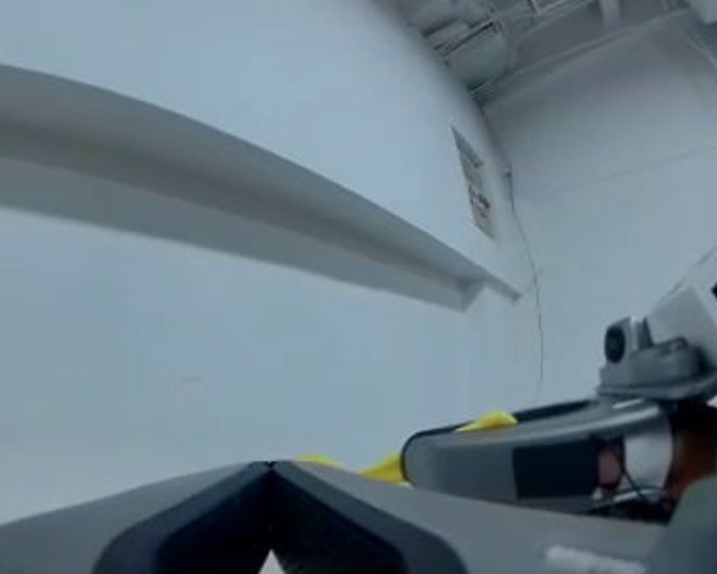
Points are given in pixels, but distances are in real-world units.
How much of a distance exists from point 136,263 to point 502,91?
8.890 feet

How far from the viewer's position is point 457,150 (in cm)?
147.1

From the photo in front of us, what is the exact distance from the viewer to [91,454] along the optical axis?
0.324 m

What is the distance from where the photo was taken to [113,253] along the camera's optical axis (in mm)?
410

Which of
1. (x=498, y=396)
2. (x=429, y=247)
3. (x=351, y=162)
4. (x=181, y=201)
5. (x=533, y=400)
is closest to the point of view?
(x=181, y=201)

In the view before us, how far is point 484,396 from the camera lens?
1483 millimetres

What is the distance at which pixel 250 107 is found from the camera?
0.515 m

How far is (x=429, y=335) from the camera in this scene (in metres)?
1.230

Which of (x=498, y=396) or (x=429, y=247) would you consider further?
(x=498, y=396)

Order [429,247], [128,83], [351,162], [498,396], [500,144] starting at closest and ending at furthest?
[128,83]
[351,162]
[429,247]
[498,396]
[500,144]

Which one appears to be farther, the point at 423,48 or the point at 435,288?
the point at 423,48

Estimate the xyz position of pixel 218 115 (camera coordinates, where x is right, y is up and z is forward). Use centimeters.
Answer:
(-22.0, 29.8, 45.2)

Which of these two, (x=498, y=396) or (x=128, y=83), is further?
(x=498, y=396)

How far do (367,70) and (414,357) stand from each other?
3.230ft

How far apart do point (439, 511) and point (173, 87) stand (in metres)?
0.589

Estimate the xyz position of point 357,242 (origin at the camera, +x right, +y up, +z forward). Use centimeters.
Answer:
(-0.1, 13.2, 94.8)

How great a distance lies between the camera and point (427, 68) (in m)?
1.513

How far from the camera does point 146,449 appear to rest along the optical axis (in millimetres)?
399

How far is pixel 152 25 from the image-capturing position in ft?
1.234

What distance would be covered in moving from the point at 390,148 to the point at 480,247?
69.4cm

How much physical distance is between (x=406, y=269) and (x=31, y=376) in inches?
43.69

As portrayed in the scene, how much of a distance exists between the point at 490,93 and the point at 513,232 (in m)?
1.114

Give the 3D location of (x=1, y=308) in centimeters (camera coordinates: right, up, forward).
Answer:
(-50.6, -2.6, 25.4)
